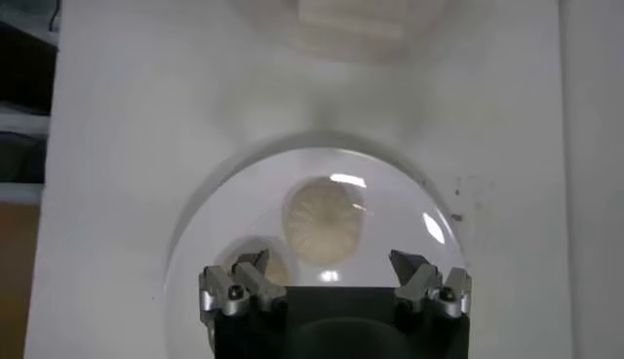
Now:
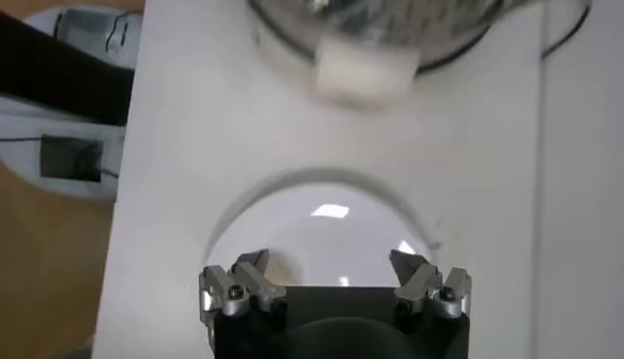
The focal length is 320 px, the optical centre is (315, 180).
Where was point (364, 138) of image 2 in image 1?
[363, 91]
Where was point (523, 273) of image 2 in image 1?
[562, 245]
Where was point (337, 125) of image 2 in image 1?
[330, 77]
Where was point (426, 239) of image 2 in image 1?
[447, 211]
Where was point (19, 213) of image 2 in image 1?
out of view
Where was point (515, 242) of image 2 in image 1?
[551, 208]
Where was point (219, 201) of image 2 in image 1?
[184, 181]
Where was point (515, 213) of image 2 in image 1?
[548, 173]
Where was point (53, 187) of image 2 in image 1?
out of view
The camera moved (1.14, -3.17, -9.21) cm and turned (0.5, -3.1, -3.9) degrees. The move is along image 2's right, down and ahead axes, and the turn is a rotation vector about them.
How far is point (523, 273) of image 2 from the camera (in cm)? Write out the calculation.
Match in image 1: (562, 245)
Lens distortion: small
With the camera's turn undone = (562, 245) rotated by (-0.5, 3.1, 3.9) degrees = (586, 269)
Disparity in x = 586 - 523 = 63 px
Pixels from centre = 586 - 315 = 271 px
Depth = (focal length * move right - pixels from centre * move ahead) / disparity = (320 * 1.14 - 271 * (-9.21)) / 63 = (364.8 - (-2495.91)) / 63 = 2860.71 / 63 = 45.4 cm
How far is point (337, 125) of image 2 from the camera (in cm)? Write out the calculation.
Match in image 1: (330, 77)
Lens distortion: small
With the camera's turn undone = (330, 77) rotated by (-0.5, 3.1, 3.9) degrees = (354, 81)
Disparity in y = 81 - 125 = -44 px
Pixels from centre = 81 - 180 = -99 px
Depth = (focal length * move down - pixels from centre * move ahead) / disparity = (320 * (-3.17) - (-99) * (-9.21)) / (-44) = (-1014.4 - 911.79) / (-44) = -1926.19 / (-44) = 43.8 cm
